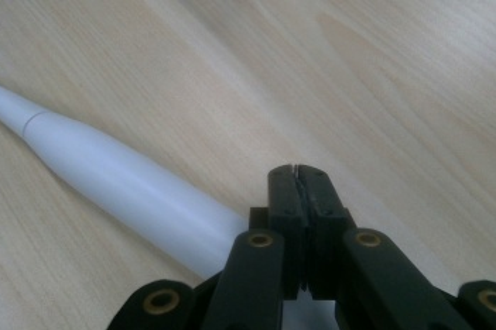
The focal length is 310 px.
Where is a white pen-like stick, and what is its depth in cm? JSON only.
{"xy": [151, 200], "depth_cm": 11.6}
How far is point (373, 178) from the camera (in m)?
0.134
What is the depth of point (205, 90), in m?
0.146
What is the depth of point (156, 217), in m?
0.115
